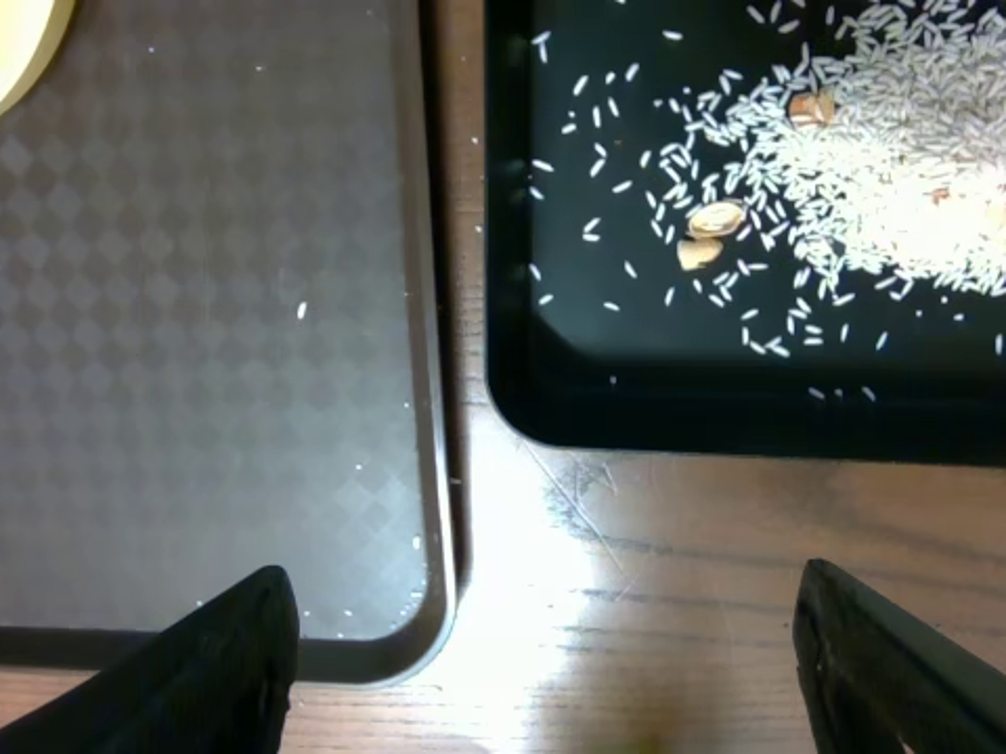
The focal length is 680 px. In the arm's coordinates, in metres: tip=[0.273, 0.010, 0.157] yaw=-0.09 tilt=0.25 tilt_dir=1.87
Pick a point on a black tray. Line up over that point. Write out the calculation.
Black tray: at (644, 378)
Where the gripper would land: (577, 379)
Gap right in the picture ≈ 0.025 m
Gap up in the picture ≈ 0.001 m
Picture right, in the arm's axes = (cos(yaw), sin(yaw)) = (cos(-0.09), sin(-0.09)) = (0.996, -0.090)
Picture up, in the arm's axes = (-sin(yaw), cos(yaw)) = (0.090, 0.996)
Move = gap right × picture right + gap up × picture up = 0.025 × (0.996, -0.090) + 0.001 × (0.090, 0.996) = (0.025, -0.001) m
Goal = tip + move = (0.273, 0.010) + (0.025, -0.001) = (0.298, 0.009) m
Length of the move = √(0.025² + (-0.001)²) = 0.025 m
Already lined up (within 0.02 m)? 0.025 ≥ 0.02, so no
